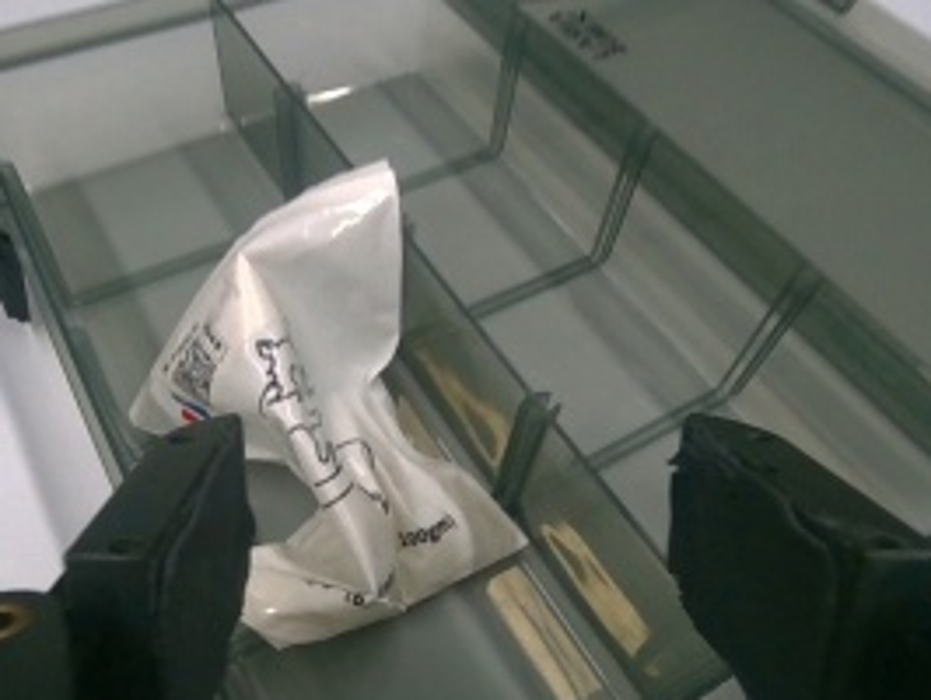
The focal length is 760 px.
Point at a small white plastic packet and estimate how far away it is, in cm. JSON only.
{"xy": [278, 348], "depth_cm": 13.0}
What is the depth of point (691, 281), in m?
0.173
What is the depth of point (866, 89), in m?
0.240
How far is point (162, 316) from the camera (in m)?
0.185
